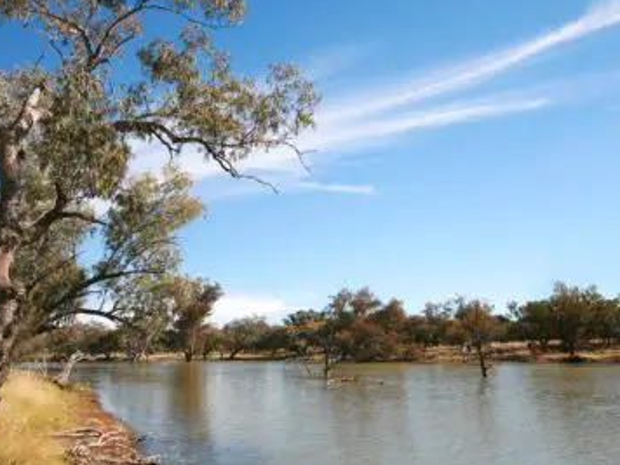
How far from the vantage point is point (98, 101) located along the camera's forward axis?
13.4 metres

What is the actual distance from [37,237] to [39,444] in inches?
165

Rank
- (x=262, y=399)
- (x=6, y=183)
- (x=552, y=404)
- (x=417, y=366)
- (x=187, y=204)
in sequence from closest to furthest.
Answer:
(x=6, y=183)
(x=187, y=204)
(x=552, y=404)
(x=262, y=399)
(x=417, y=366)

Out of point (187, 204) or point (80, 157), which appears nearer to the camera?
point (80, 157)

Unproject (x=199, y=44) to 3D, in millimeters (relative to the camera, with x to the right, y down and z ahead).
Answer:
(-2515, -4318, 15227)

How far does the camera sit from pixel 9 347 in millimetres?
12505

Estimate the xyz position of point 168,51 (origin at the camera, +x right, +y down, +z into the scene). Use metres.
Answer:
(-3.19, -4.11, 15.10)

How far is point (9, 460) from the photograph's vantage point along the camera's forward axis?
1140 centimetres

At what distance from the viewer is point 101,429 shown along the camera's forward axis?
23.2 meters

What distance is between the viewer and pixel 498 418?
1137 inches

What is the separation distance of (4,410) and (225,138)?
10422 mm

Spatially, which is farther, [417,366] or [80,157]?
[417,366]

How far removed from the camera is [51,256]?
28854 millimetres

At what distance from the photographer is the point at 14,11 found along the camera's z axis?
14510 millimetres

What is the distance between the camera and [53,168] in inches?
552

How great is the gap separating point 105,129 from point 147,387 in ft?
147

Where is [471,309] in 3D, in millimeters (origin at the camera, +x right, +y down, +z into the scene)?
(18329, 8636, 74811)

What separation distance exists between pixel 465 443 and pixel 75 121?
16680 millimetres

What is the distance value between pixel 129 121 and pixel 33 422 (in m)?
10.1

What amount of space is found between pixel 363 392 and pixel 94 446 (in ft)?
88.3

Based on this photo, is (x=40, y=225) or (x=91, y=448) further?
(x=91, y=448)

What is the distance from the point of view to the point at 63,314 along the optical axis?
23.1 m

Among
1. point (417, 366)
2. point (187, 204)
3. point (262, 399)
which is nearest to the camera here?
point (187, 204)
